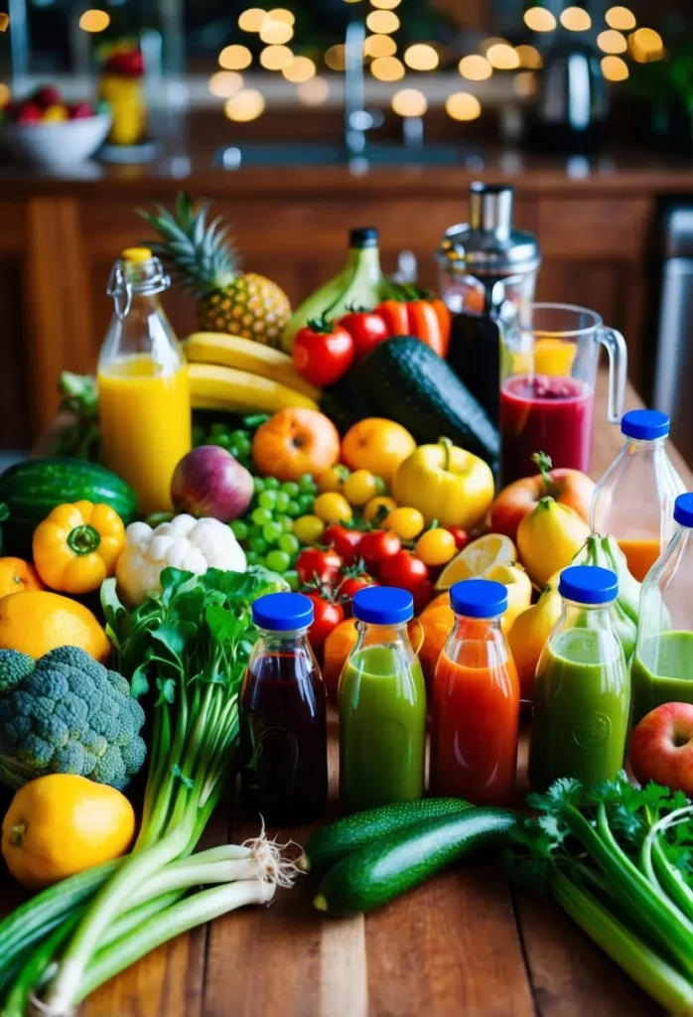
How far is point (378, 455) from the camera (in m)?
1.659
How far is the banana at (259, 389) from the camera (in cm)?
182.0
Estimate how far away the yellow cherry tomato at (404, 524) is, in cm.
147.3
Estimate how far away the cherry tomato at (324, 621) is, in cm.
126.4
